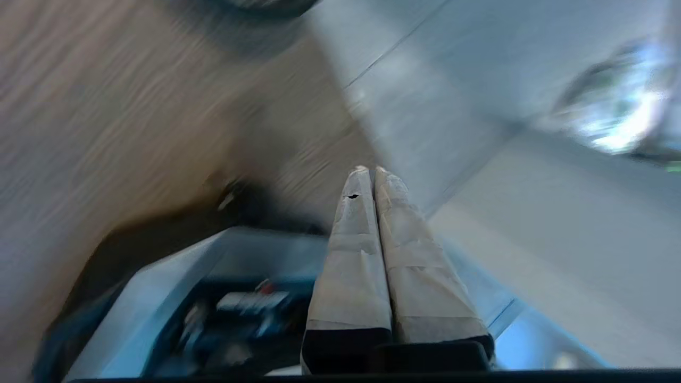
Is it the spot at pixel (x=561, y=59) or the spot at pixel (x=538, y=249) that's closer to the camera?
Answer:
the spot at pixel (x=538, y=249)
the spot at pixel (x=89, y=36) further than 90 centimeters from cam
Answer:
no
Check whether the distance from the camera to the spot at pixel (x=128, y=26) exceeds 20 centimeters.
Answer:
yes
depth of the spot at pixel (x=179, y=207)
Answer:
about 72.9 centimeters
